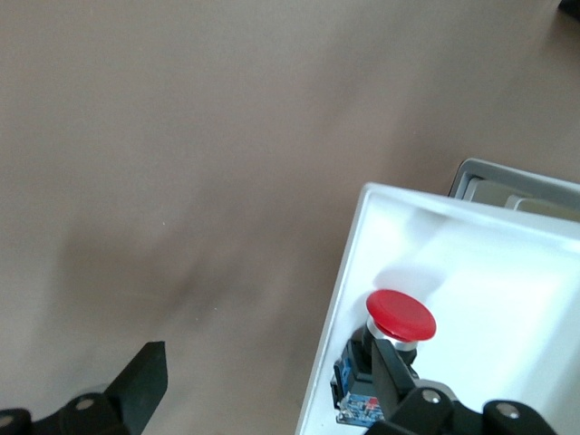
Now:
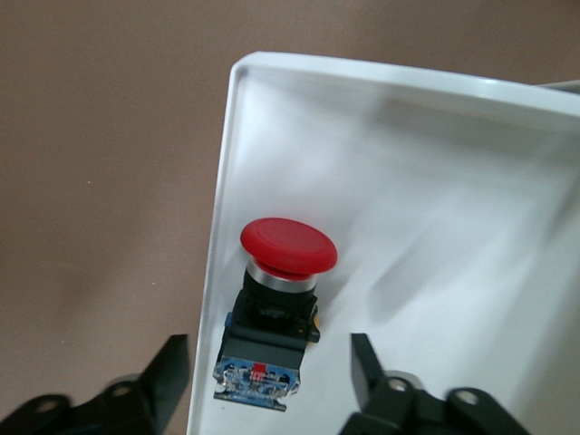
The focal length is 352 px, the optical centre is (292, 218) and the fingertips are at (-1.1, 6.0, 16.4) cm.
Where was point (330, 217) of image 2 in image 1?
[419, 287]
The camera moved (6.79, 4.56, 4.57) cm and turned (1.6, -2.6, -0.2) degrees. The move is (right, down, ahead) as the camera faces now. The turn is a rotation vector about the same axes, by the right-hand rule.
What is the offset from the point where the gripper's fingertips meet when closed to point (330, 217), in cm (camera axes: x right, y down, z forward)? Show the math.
Match in image 1: (419, 287)
Lens distortion: small
With the camera's turn undone = (419, 287) rotated by (-1.6, 2.6, 0.2) degrees = (438, 299)
Shift in x = 438 - 330 = 108 px
Pixels from centre = 438 - 292 = 146 px
Depth = (focal length * move right - pixels from centre * move ahead) / shift = (352 * 6.79 - 146 * 4.57) / 108 = (2390.08 - 667.22) / 108 = 1722.86 / 108 = 16.0 cm
Right of the camera = (x - centre x) * depth / focal length = (330 - 292) * 16.0 / 352 = 1.7 cm
Down from the camera = (y - centre y) * depth / focal length = (217 - 218) * 16.0 / 352 = 0.0 cm
From the fingertips = (right, down, depth) - fingertips = (1.7, 0.0, 16.0) - (-1.1, 6.0, 16.4) = (2.8, -6.0, -0.4) cm
If I closed now, would that point be between the fingertips? no
